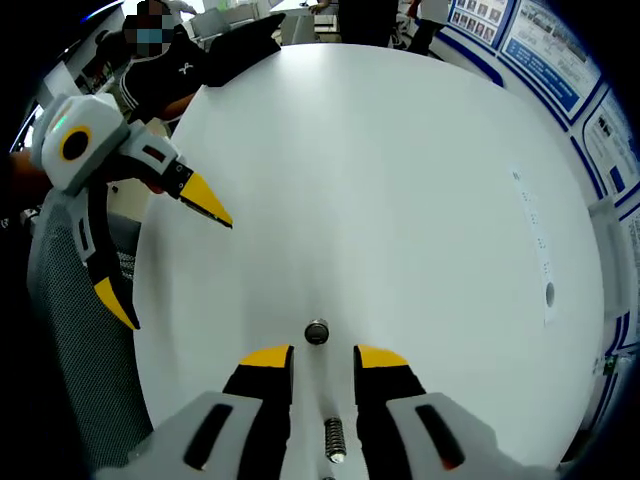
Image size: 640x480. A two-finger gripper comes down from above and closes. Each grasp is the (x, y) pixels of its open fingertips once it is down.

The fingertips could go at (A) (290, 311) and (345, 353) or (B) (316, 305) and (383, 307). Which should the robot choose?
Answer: A

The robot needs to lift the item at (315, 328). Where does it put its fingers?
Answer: [[293, 328], [340, 337]]

